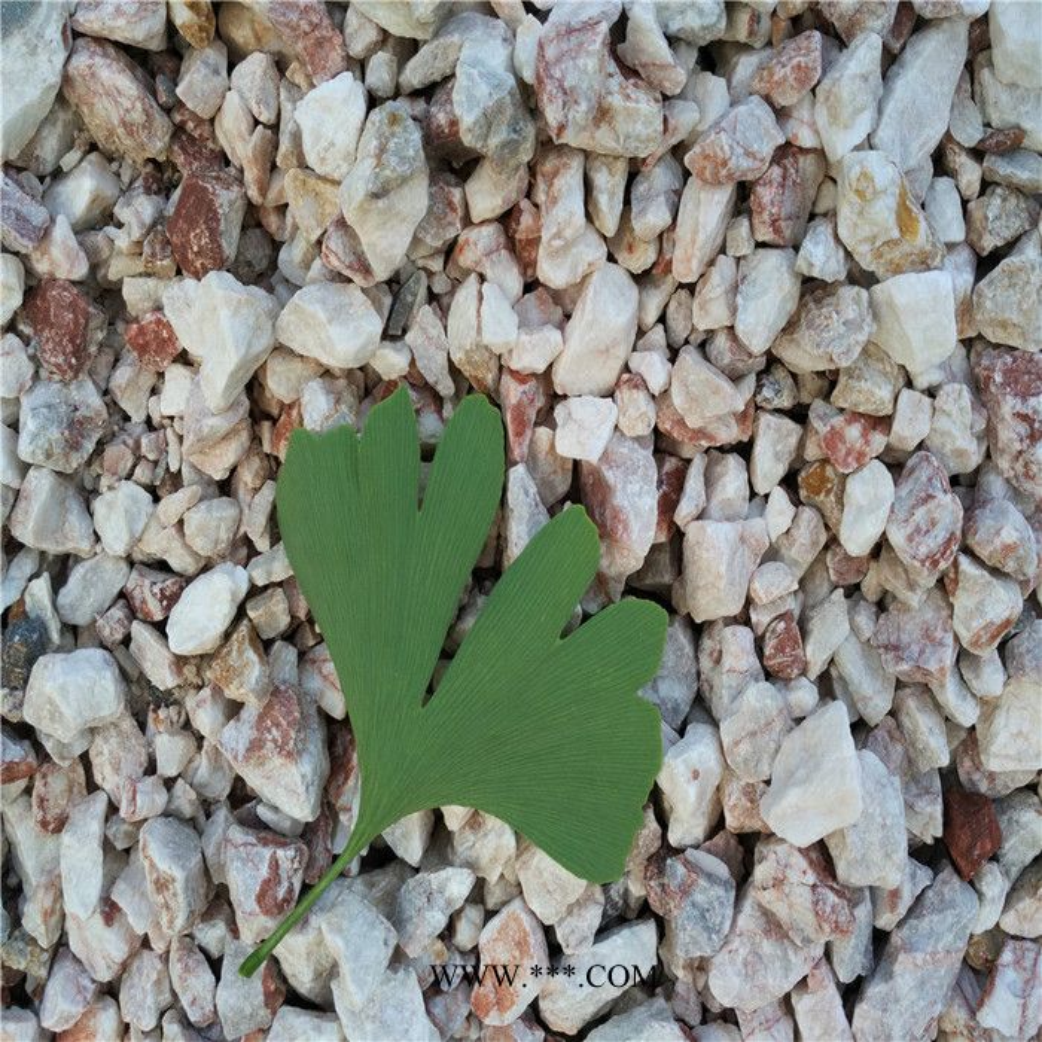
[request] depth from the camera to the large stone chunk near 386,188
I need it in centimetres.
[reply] 23.7 centimetres
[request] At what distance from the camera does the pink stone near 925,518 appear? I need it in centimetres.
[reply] 24.4 centimetres
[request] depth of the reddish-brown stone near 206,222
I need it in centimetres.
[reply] 24.9 centimetres
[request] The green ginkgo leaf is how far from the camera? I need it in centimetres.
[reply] 24.2 centimetres
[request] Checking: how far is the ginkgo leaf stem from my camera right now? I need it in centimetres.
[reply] 24.2 centimetres
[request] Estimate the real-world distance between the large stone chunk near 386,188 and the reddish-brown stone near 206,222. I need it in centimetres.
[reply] 3.0 centimetres
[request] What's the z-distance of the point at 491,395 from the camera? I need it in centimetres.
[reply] 25.0 centimetres
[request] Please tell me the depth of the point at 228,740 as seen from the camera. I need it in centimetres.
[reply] 25.0 centimetres
